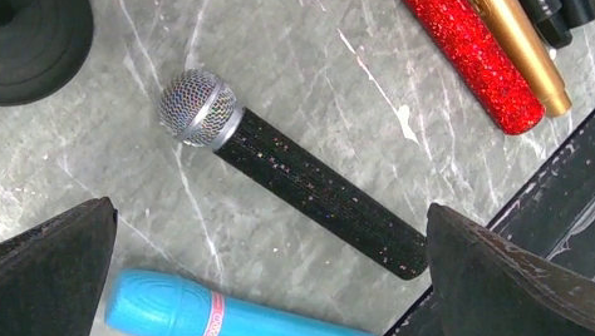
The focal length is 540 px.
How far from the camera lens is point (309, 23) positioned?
0.42 m

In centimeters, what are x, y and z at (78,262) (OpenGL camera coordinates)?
(-5.0, -2.2, -12.5)

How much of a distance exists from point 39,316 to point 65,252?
16 mm

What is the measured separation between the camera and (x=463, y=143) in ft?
1.56

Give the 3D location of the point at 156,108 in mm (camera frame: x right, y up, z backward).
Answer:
(-99, 42, -379)

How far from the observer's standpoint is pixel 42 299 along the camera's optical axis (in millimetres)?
106

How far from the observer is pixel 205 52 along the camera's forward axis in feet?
1.28

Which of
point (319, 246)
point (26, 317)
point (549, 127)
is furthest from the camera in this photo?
point (549, 127)

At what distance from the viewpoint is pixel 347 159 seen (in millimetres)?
434

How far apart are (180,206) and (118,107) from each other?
0.266ft

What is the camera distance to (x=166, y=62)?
38.1cm

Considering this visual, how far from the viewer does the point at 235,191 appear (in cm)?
40.1

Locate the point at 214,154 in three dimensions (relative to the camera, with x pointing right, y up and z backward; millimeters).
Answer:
(-57, 9, -369)

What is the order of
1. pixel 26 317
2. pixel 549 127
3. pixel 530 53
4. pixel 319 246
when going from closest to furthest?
pixel 26 317 → pixel 319 246 → pixel 530 53 → pixel 549 127

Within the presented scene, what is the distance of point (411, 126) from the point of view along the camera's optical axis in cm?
45.5

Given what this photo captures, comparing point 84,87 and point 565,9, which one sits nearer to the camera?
point 84,87

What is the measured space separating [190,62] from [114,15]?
0.06 meters

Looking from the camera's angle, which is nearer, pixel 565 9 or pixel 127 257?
pixel 127 257

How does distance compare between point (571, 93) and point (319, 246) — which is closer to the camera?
point (319, 246)

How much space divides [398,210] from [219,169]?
15.5 centimetres

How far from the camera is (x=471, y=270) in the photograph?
0.11 meters

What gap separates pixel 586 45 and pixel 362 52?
249 millimetres

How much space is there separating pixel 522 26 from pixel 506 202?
0.509 ft
